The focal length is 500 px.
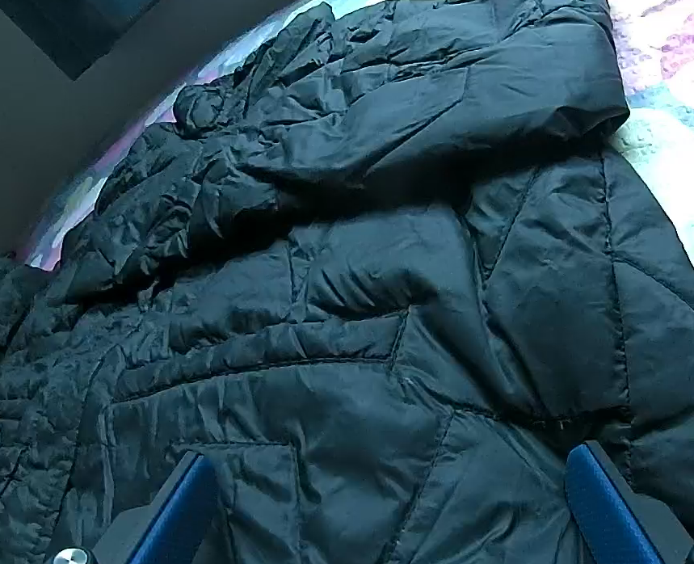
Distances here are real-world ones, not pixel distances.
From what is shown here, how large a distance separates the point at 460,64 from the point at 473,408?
145 mm

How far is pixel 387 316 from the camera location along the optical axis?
0.465 feet

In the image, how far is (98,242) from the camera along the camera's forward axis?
13.63 inches

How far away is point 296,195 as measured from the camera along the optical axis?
208 millimetres

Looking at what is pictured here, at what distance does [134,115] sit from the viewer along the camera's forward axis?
0.840 metres

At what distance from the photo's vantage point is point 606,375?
0.098m

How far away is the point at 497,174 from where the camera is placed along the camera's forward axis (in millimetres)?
152

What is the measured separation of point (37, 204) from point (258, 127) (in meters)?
1.073

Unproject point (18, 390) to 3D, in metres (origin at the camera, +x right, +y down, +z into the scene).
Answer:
(-0.224, 0.066, 0.276)

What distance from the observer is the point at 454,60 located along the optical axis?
7.66 inches

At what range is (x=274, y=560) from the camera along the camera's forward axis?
103 millimetres

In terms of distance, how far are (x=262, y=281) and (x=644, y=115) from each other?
0.164 meters

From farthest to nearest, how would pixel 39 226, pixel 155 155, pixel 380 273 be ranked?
pixel 39 226 > pixel 155 155 > pixel 380 273

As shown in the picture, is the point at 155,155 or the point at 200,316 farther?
the point at 155,155

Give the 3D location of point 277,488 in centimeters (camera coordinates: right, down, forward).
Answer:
(-1.8, 5.1, 11.6)

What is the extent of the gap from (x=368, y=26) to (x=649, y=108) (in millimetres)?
214

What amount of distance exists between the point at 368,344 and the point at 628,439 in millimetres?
73

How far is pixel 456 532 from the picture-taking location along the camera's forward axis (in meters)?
0.093

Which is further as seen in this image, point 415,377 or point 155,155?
point 155,155

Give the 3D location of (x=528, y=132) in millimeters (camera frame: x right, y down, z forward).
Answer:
(57, -49, 146)

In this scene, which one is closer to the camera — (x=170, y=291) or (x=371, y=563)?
(x=371, y=563)

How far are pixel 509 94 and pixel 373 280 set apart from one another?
8.1cm

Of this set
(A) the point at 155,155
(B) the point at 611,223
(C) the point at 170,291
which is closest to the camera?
(B) the point at 611,223
